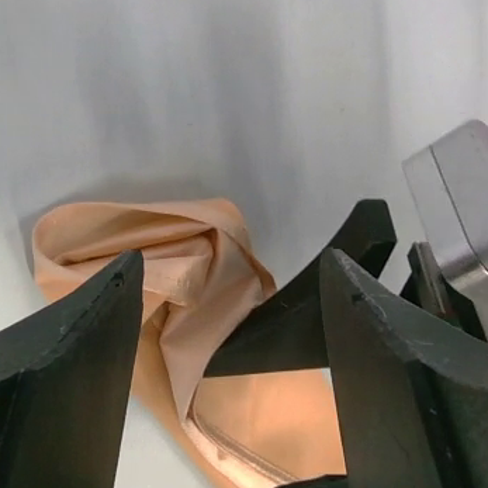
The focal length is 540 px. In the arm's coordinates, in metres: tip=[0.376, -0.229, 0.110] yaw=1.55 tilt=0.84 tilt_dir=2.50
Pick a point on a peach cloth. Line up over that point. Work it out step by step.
Peach cloth: at (258, 432)
Spot straight below the gripper: (109, 203)
Error right in the picture ~ 0.067 m
Error up in the picture ~ -0.127 m
Picture right, in the arm's axes = (cos(yaw), sin(yaw)) = (cos(1.55), sin(1.55)) = (0.021, 1.000)
Picture up, in the arm's axes = (-sin(yaw), cos(yaw)) = (-1.000, 0.021)
Move = error right * picture right + error up * picture up = 0.067 * (0.021, 1.000) + (-0.127) * (-1.000, 0.021) = (0.128, 0.064) m
Goal = tip + move = (0.376, -0.229) + (0.128, 0.064) = (0.504, -0.165) m
Distance to move = sqrt(0.128**2 + 0.064**2) = 0.143 m
Lined up before moving (within 0.02 m)? 0.143 >= 0.02, so no
